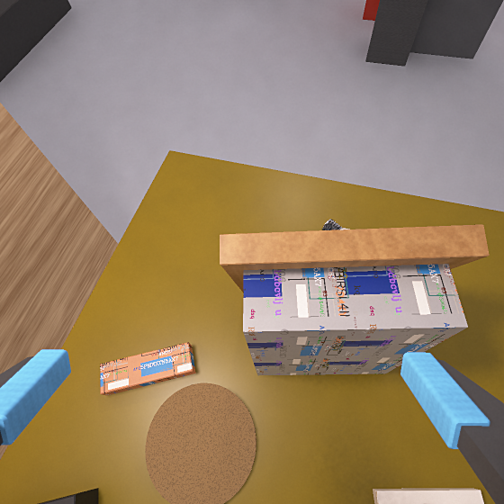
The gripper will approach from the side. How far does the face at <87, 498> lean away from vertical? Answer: 0°.
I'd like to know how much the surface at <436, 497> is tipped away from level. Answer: 0°.
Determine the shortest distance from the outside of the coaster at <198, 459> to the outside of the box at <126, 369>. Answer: 1.0 centimeters.
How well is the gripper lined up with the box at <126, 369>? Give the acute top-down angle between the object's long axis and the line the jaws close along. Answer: 13°.
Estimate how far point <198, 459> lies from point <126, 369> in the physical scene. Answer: 10.0 centimeters.
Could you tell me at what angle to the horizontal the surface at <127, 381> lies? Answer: 1°.
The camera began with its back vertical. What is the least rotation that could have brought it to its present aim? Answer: 61°.
